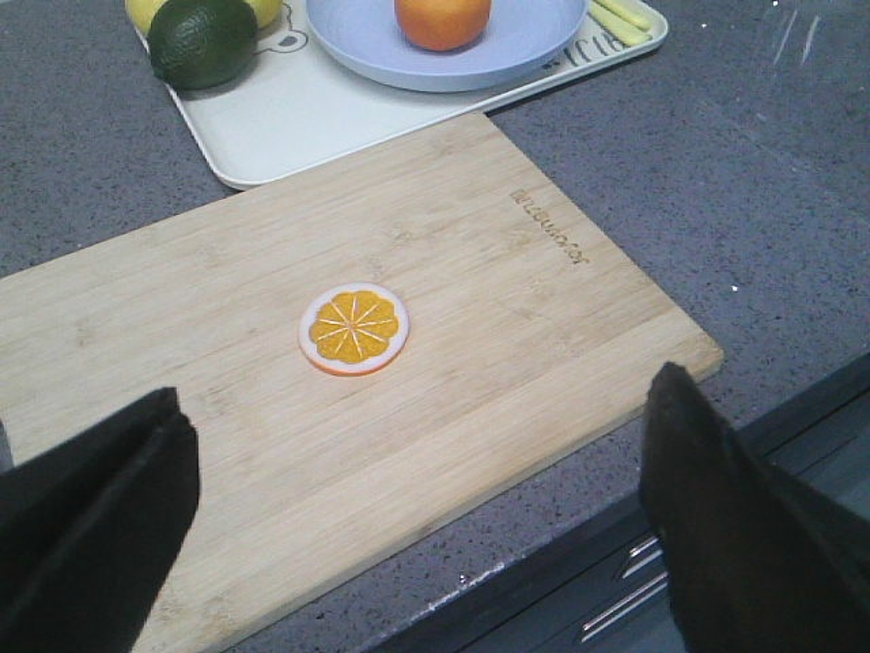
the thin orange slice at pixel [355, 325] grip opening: 0.057 m.
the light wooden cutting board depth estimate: 0.348 m.
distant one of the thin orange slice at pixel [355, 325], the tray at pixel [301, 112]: The tray.
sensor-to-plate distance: 0.565 m.
